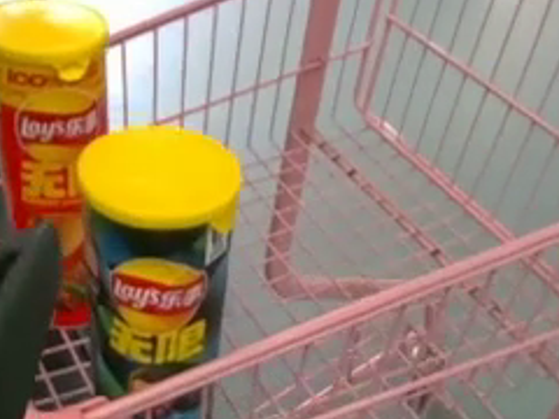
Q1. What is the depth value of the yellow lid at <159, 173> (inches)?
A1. ~12.1 inches.

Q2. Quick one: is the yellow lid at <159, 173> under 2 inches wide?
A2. No.

